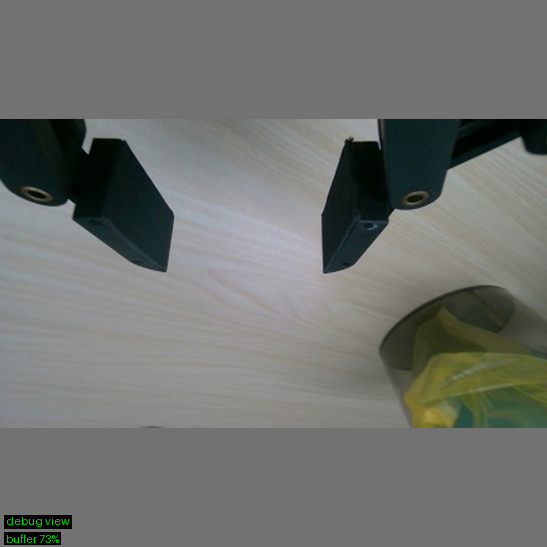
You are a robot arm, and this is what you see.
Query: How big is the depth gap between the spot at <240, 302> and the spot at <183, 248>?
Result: Around 4.1 cm
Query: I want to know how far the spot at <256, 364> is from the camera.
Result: Around 27.7 cm
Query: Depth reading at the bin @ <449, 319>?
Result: Around 23.7 cm
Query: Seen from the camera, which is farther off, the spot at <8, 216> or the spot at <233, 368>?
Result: The spot at <233, 368>
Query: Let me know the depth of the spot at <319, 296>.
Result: Around 22.5 cm
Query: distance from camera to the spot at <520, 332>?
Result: Around 20.9 cm
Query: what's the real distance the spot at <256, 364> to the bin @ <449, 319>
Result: Around 17.9 cm
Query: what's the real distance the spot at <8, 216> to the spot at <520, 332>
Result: Around 33.6 cm
